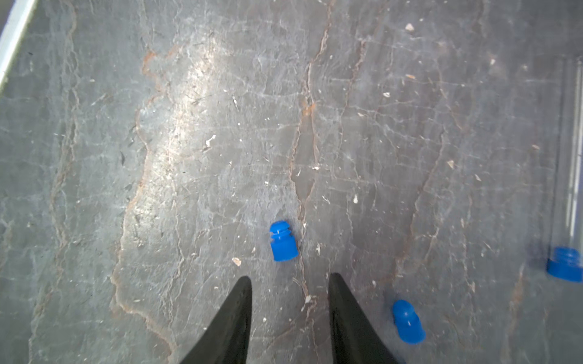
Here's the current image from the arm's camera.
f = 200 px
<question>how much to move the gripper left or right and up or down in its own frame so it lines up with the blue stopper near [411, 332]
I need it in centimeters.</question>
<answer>Right: 8.2 cm; down: 5.9 cm</answer>
